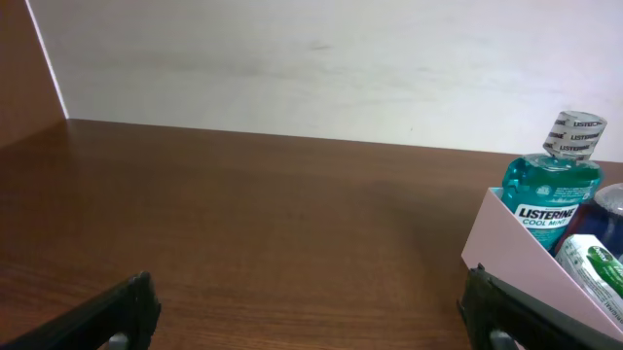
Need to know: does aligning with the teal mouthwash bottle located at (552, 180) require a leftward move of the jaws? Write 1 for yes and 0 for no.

0

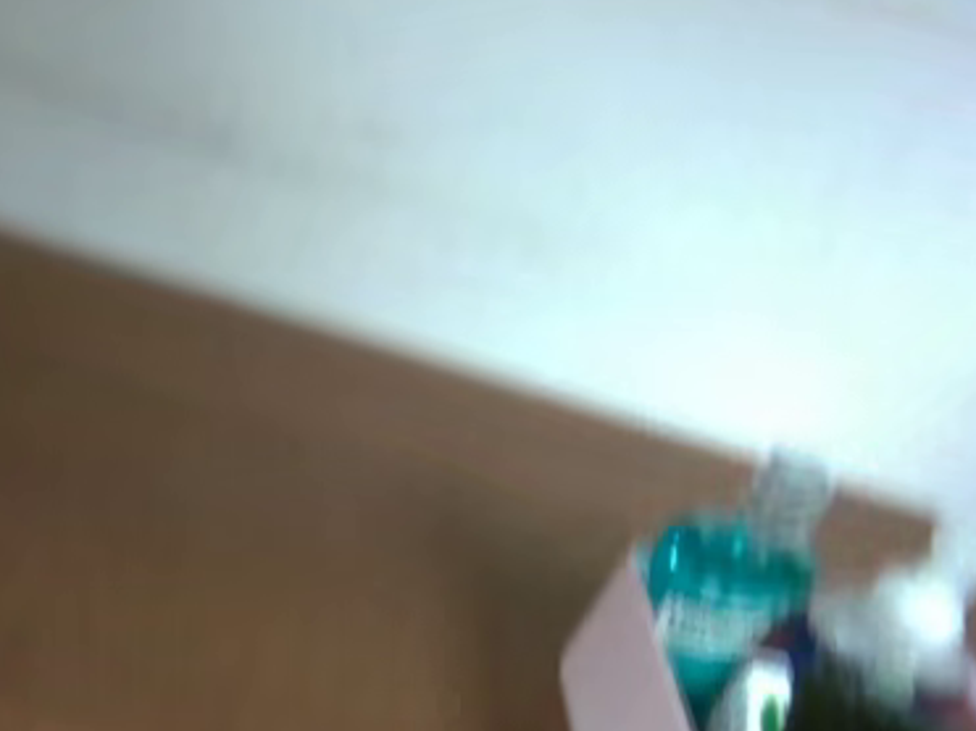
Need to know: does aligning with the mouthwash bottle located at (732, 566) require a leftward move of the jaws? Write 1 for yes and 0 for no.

0

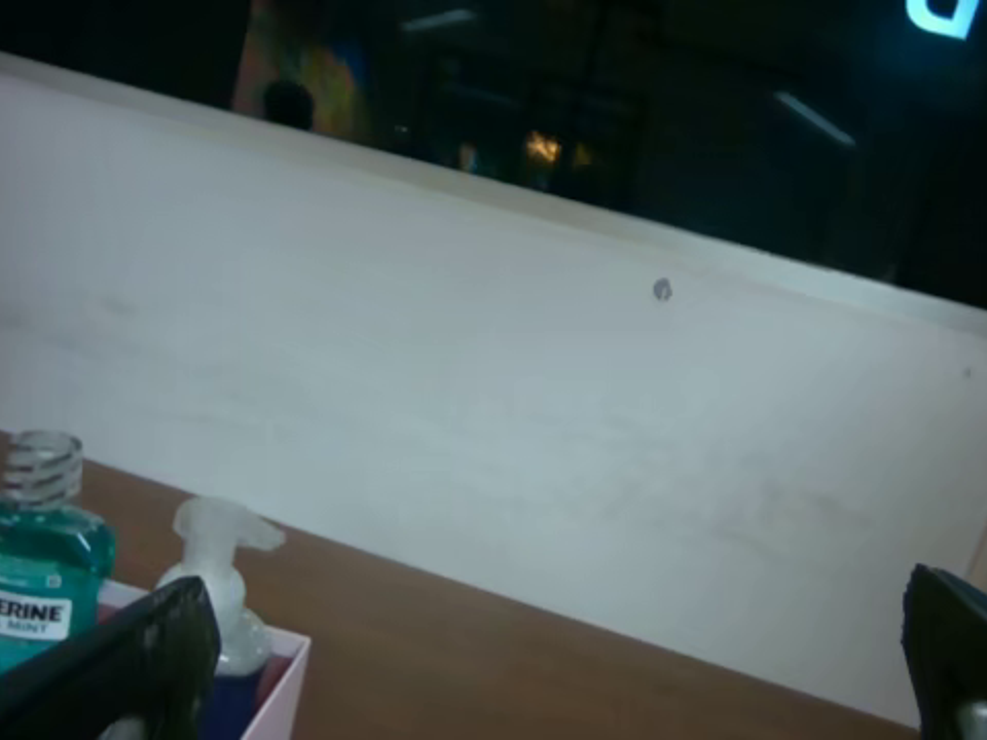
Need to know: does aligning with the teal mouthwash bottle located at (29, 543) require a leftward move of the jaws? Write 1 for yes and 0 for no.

1

